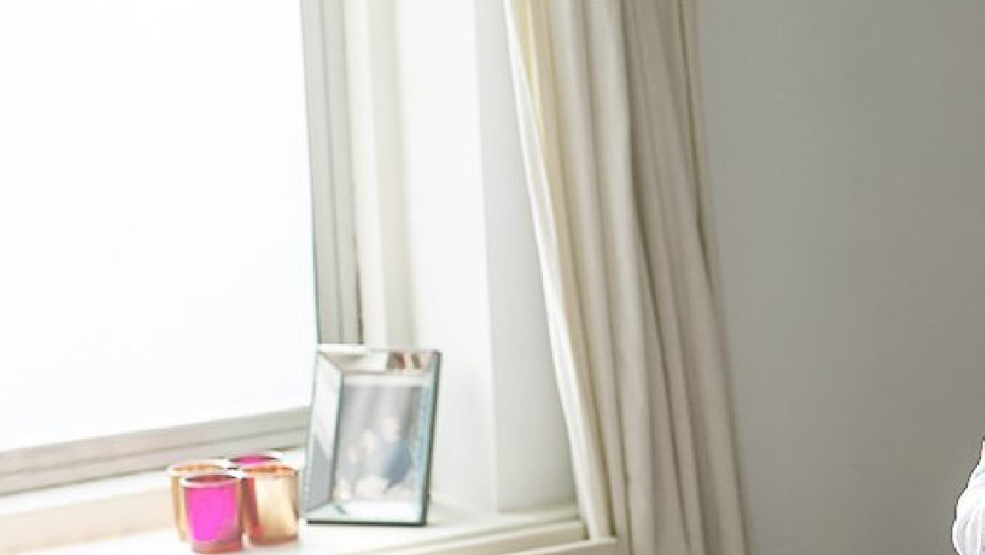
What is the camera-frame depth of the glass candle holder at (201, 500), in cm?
256.2
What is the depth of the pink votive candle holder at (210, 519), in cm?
250.8
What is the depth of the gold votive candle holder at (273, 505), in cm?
255.1
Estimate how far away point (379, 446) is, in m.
2.654
